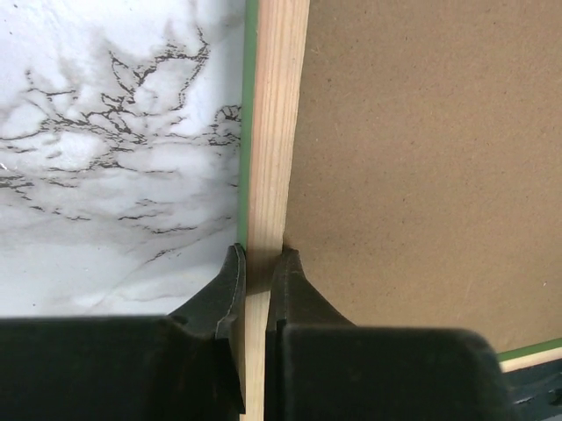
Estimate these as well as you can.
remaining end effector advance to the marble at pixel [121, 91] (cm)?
The marble at pixel [121, 91]: 2.2 centimeters.
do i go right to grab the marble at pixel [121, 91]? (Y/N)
N
